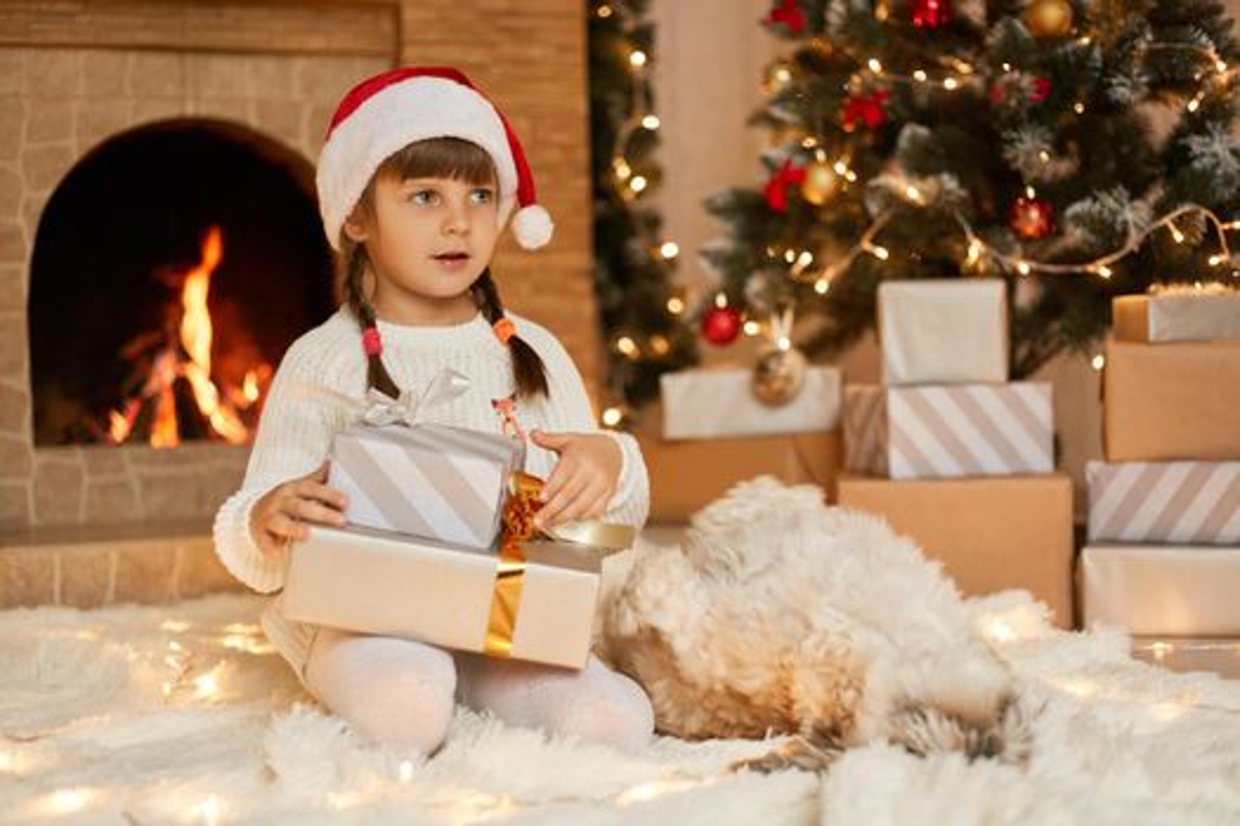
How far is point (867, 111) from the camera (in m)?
2.304
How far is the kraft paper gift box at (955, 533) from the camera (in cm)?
187.0
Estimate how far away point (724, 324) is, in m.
2.504
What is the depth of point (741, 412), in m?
2.453
